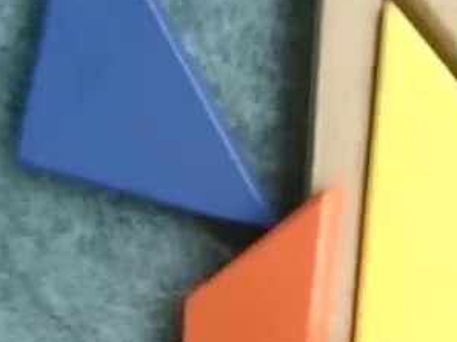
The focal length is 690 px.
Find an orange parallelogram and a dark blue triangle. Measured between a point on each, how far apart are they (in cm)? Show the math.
Orange parallelogram: at (253, 341), depth ≈ 11.8 cm
Dark blue triangle: at (122, 96), depth ≈ 11.3 cm
Difference in the image plane ≈ 4.6 cm
Depth difference = 11.8 - 11.3 = 0.5 cm
Straight-line distance = √(difference in the image plane² + depth difference²) = √(4.6² + 0.5²) = 4.6 cm
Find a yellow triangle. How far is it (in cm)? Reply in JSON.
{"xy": [453, 265], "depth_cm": 12.2}
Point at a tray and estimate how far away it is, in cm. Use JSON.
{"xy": [330, 79], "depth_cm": 11.3}
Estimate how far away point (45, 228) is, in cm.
12.8
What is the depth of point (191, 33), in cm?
11.9
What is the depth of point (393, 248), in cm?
12.1
